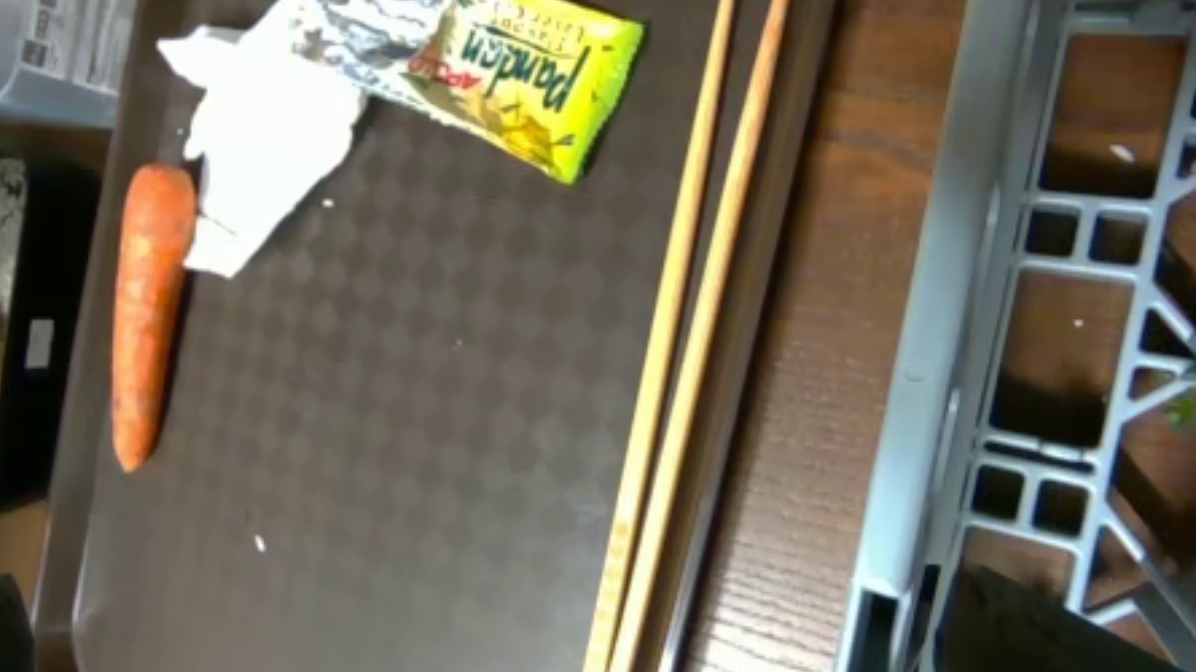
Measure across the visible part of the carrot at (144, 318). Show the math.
True size ≈ 13.5 cm
Edge pixels: (123, 468), (166, 167)
Apparent size = √((166 − 123)² + (468 − 167)²) = 304 px
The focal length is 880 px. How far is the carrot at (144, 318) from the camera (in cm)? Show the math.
Depth = focal length × true size ÷ apparent size = 880 × 13.5 ÷ 304 = 39.1 cm
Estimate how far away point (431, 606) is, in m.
0.32
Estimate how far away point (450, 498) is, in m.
0.31
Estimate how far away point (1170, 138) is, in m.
0.20
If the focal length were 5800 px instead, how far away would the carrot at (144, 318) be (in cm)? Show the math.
Depth = focal length × true size ÷ apparent size = 5800 × 13.5 ÷ 304 = 257.6 cm
